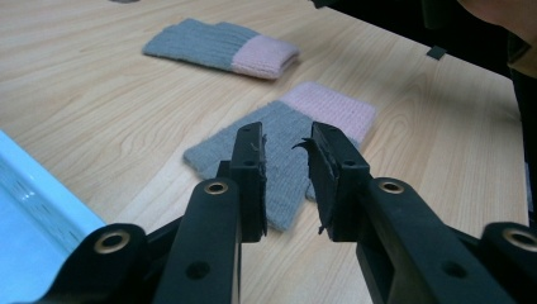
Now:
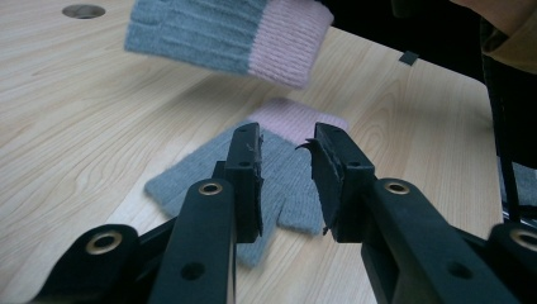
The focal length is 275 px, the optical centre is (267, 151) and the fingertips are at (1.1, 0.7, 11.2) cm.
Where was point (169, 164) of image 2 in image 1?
[205, 136]
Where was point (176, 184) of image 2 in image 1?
[212, 153]
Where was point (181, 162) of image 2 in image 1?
[217, 135]
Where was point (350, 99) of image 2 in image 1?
[377, 87]
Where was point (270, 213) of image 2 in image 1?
[299, 186]
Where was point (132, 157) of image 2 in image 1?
[171, 128]
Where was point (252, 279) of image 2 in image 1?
[281, 243]
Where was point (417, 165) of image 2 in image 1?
[441, 154]
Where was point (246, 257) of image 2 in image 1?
[278, 221]
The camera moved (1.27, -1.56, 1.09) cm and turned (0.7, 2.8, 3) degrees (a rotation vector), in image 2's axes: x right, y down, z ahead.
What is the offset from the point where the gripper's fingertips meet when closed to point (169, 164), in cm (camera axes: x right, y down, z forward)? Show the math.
Same point in image 1: (205, 136)
Lens distortion: small
With the camera's turn undone = (205, 136) rotated by (-0.7, -2.8, -3) degrees = (190, 143)
Shift in x = 190 - 169 = 21 px
Pixels from centre = 190 - 267 = -77 px
Depth = (focal length · move right - pixels from centre · move ahead) / shift = (275 · 1.27 - (-77) · 1.09) / 21 = (349.25 - (-83.93)) / 21 = 433.18 / 21 = 20.6 cm
Right of the camera = (x - centre x) · depth / focal length = (169 - 267) · 20.6 / 275 = -7.3 cm
Down from the camera = (y - centre y) · depth / focal length = (164 - 151) · 20.6 / 275 = 1.0 cm
From the fingertips = (right, down, depth) - fingertips = (-7.3, 1.0, 20.6) - (1.1, 0.7, 11.2) = (-8.4, 0.3, 9.4) cm
Between the fingers? no
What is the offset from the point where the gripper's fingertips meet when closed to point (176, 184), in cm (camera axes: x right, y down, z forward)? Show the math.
Same point in image 1: (212, 153)
Lens distortion: small
With the camera's turn undone = (212, 153) rotated by (-0.7, -2.8, -3) degrees = (198, 160)
Shift in y = 160 - 184 = -24 px
Pixels from centre = 160 - 151 = 9 px
Depth = (focal length · move down - pixels from centre · move ahead) / shift = (275 · (-1.56) - 9 · 1.09) / (-24) = (-429 - 9.81) / (-24) = -438.81 / (-24) = 18.3 cm
Right of the camera = (x - centre x) · depth / focal length = (176 - 267) · 18.3 / 275 = -6.1 cm
Down from the camera = (y - centre y) · depth / focal length = (184 - 151) · 18.3 / 275 = 2.2 cm
From the fingertips = (right, down, depth) - fingertips = (-6.1, 2.2, 18.3) - (1.1, 0.7, 11.2) = (-7.2, 1.5, 7.1) cm
Between the fingers? no
